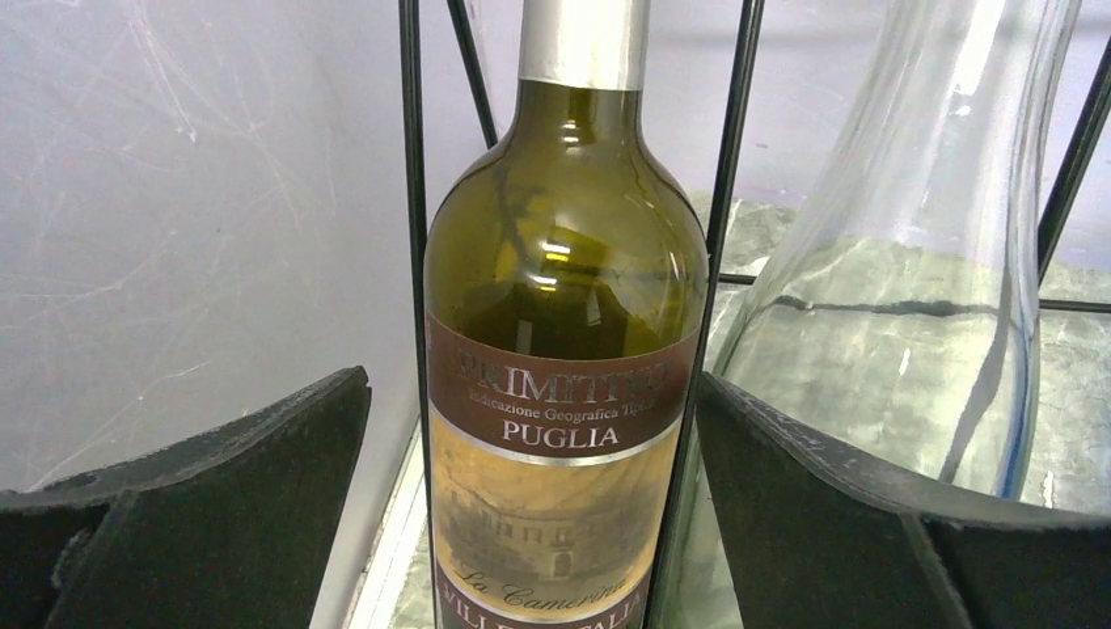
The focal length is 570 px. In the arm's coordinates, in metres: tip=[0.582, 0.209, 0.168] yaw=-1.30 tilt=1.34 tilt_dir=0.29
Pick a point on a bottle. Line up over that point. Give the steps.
Bottle: pixel (565, 256)
Where the gripper would land: (530, 384)
Error right in the picture ~ 0.011 m
Error up in the picture ~ 0.014 m
Picture right, in the arm's axes = (cos(yaw), sin(yaw)) = (cos(-1.30), sin(-1.30)) = (0.267, -0.964)
Picture up, in the arm's axes = (-sin(yaw), cos(yaw)) = (0.964, 0.267)
Move = error right * picture right + error up * picture up = 0.011 * (0.267, -0.964) + 0.014 * (0.964, 0.267) = (0.016, -0.007) m
Goal = tip + move = (0.582, 0.209) + (0.016, -0.007) = (0.598, 0.202) m
Length of the move = sqrt(0.016**2 + (-0.007)**2) = 0.017 m
Lined up to begin with (within 0.02 m)? 0.017 < 0.02, so yes
